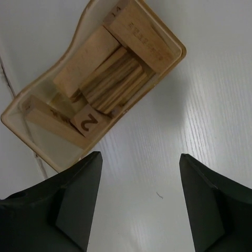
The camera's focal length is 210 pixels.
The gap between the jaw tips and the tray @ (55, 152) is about 98 mm.
